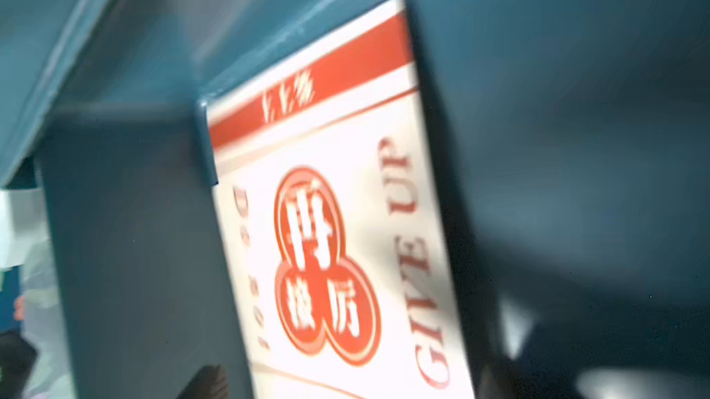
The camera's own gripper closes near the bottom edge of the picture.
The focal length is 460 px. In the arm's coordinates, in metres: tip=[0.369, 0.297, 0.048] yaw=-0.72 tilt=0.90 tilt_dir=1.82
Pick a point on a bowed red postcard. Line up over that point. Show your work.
Bowed red postcard: pixel (325, 198)
Spot straight below the gripper: (408, 353)
Error right in the image ≈ -0.025 m
Error up in the image ≈ 0.034 m
Image right, in the arm's axes = (cos(yaw), sin(yaw)) = (cos(-0.72), sin(-0.72)) = (0.752, -0.659)
Image up, in the arm's axes = (-sin(yaw), cos(yaw)) = (0.659, 0.752)
Move = error right × image right + error up × image up = -0.025 × (0.752, -0.659) + 0.034 × (0.659, 0.752) = (0.004, 0.042) m
Goal = tip + move = (0.369, 0.297) + (0.004, 0.042) = (0.373, 0.339) m
Distance to move = √(0.004² + 0.042²) = 0.042 m
Lined up before moving (within 0.02 m)? 0.042 ≥ 0.02, so no
